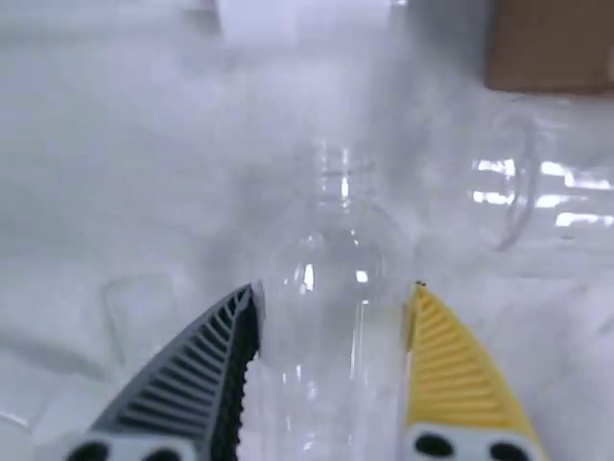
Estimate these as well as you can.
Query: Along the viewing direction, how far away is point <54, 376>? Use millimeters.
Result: about 144 mm
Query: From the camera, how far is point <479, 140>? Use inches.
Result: about 4.9 in
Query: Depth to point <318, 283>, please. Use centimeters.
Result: about 12.9 cm
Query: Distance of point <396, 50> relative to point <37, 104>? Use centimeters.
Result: about 9.9 cm
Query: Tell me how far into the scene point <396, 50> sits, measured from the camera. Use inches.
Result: about 4.6 in
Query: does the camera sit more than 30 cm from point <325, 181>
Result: no
